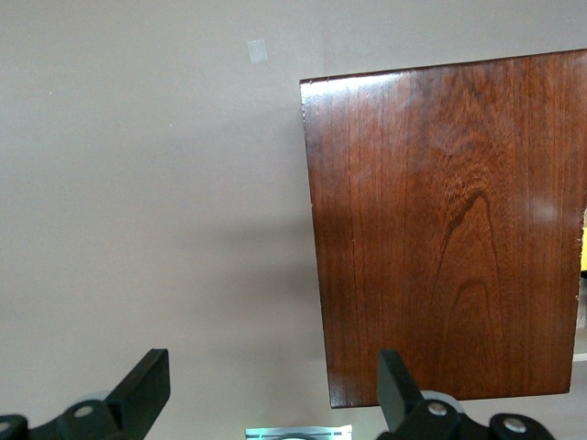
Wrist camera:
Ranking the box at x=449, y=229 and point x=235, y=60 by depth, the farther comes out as point x=235, y=60.
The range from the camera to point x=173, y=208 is 55.4 centimeters.
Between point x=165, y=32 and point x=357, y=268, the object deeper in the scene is point x=165, y=32.
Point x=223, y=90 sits 50.9 centimeters from the camera.
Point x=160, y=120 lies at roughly 52.2 centimeters from the camera.
